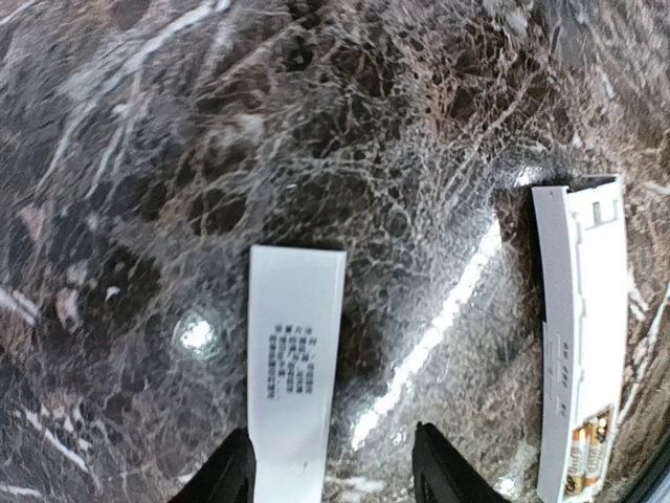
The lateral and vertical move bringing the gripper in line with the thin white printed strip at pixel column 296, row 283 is 1.1 cm to the left and 3.5 cm up.
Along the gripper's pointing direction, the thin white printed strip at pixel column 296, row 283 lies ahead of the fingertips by 3.2 cm.
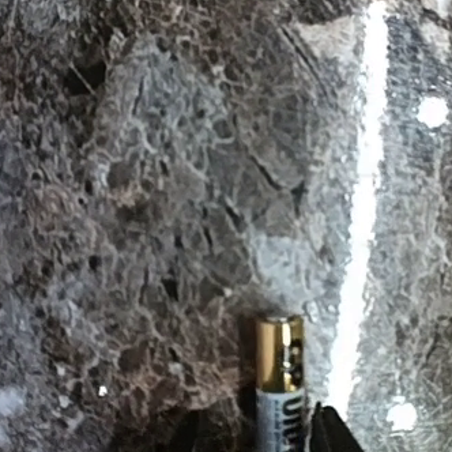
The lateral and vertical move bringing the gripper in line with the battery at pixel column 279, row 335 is 0.3 cm to the right and 2.0 cm up.
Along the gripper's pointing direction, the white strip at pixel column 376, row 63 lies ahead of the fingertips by 4.6 cm.
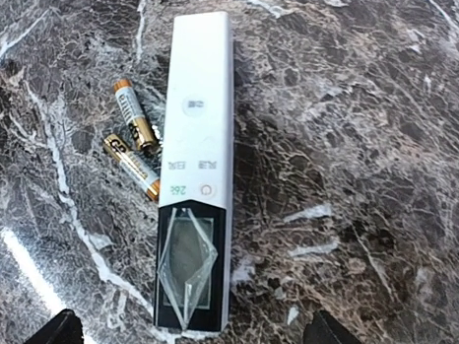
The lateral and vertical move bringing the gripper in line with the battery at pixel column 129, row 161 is 3.3 cm to the left and 1.4 cm up.
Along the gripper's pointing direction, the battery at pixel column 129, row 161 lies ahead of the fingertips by 8.9 cm.
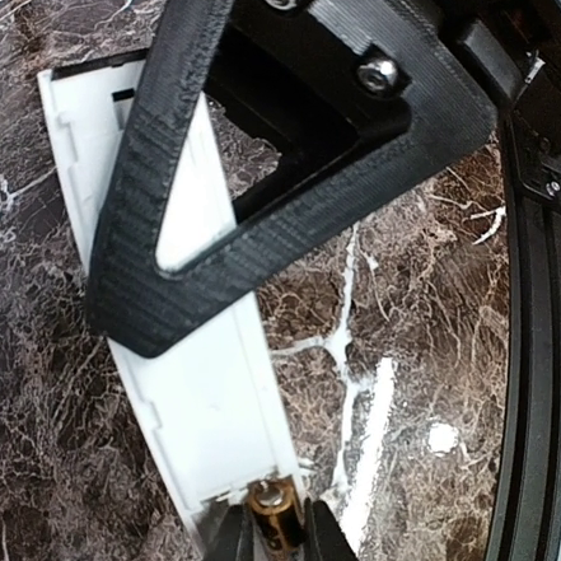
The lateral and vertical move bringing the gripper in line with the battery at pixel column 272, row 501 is 0.2 cm to the left and 1.0 cm up.
